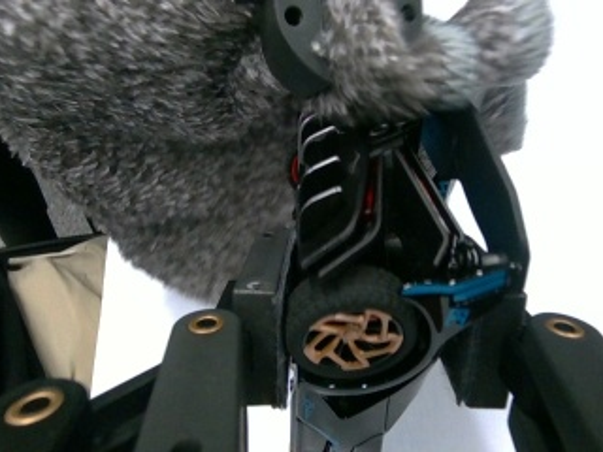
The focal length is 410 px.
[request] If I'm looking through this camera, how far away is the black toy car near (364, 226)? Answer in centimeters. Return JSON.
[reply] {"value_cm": 7.4}
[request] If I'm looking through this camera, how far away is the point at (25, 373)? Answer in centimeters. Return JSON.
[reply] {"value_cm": 26.4}
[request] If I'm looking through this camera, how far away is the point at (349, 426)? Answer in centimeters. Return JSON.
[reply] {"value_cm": 9.4}
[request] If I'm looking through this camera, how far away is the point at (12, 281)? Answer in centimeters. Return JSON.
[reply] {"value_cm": 32.0}
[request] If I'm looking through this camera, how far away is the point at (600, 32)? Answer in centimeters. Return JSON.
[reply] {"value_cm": 36.2}
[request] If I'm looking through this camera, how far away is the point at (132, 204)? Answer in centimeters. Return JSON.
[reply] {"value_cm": 14.5}
